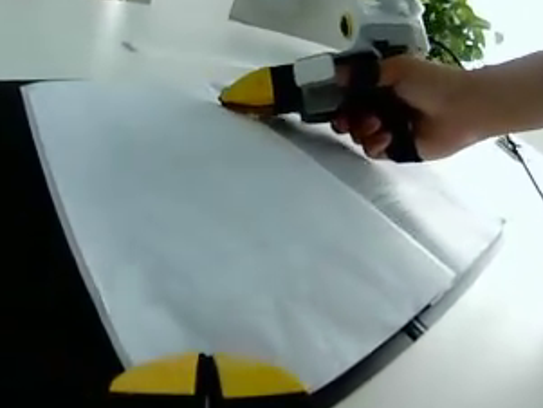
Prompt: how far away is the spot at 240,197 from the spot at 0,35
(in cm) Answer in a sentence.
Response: It's about 41.5 centimeters.

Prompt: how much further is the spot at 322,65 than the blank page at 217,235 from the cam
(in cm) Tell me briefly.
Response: By about 9.4 centimeters.

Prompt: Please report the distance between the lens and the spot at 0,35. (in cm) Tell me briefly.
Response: About 36.3 centimeters.

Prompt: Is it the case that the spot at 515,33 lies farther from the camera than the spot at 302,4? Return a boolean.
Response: False

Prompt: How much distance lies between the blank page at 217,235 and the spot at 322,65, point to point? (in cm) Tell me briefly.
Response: Best guess: 16.8 centimeters.

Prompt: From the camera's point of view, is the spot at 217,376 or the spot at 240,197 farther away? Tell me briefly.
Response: The spot at 240,197, by depth.

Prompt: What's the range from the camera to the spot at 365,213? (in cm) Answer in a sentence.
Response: Its depth is about 24.7 centimeters.

